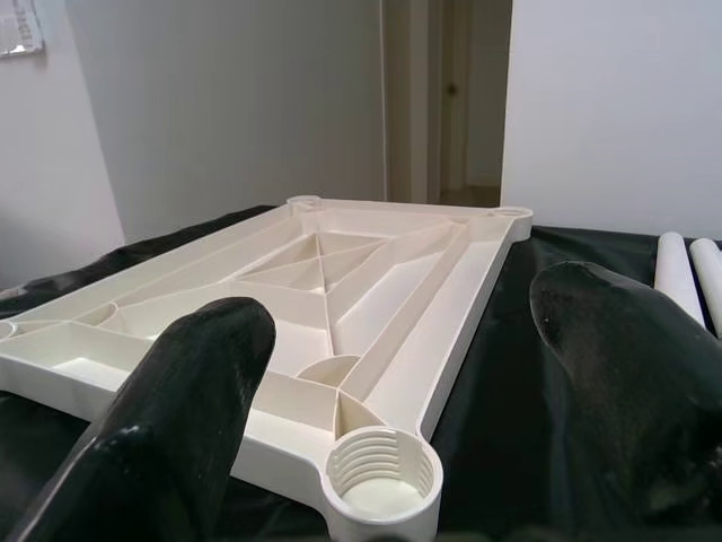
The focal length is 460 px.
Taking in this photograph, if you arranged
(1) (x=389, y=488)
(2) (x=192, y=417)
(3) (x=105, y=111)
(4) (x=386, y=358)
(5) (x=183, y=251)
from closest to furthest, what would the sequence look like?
(2) (x=192, y=417) → (1) (x=389, y=488) → (4) (x=386, y=358) → (5) (x=183, y=251) → (3) (x=105, y=111)

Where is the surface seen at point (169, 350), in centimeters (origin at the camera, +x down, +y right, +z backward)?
(1.3, -3.0, -7.0)

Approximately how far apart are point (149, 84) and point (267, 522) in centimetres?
90.6

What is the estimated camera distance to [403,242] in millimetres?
526

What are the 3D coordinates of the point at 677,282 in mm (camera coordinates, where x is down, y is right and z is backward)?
(15, 281, -407)

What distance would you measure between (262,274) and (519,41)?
43.8 cm

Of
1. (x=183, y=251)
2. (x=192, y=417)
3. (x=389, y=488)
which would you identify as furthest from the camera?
(x=183, y=251)

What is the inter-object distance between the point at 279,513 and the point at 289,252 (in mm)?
357

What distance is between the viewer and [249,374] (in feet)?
0.28

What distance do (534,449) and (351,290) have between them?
8.47 inches

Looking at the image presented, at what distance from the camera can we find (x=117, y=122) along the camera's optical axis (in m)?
0.85

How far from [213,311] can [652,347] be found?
7.2cm

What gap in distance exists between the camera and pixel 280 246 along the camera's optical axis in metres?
0.56

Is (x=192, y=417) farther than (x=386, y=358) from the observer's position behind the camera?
No

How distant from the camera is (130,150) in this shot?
0.87 m

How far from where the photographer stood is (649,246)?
21.00 inches

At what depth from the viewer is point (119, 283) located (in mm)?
381

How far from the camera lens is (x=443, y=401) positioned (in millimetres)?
281

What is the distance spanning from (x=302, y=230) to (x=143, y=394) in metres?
0.56

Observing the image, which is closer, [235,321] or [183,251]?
[235,321]

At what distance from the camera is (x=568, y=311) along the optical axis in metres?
0.09

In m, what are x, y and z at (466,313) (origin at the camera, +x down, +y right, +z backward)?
(0.035, 0.076, -0.335)

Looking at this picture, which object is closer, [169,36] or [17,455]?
[17,455]
